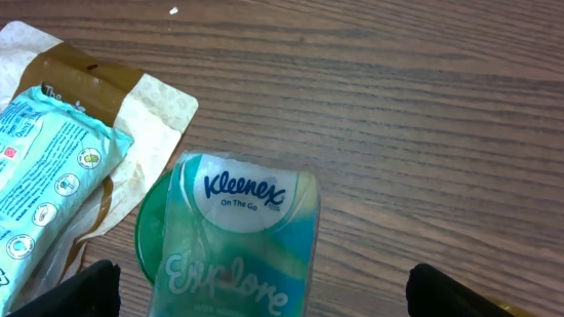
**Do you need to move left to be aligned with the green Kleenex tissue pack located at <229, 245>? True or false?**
True.

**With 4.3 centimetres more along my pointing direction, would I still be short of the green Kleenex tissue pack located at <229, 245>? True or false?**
False.

